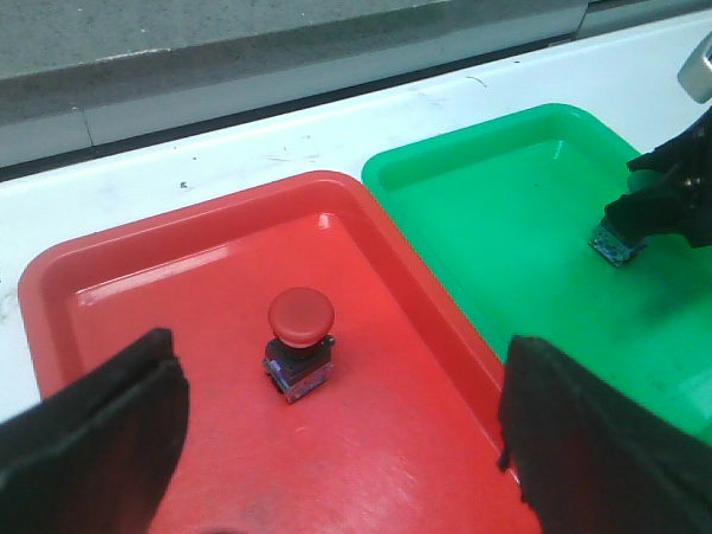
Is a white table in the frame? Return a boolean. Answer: True
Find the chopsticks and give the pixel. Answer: This photo doesn't show any chopsticks.
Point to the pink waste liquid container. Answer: I can't see the pink waste liquid container here.
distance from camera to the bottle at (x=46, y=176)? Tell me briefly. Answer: I don't see any bottle in this image.
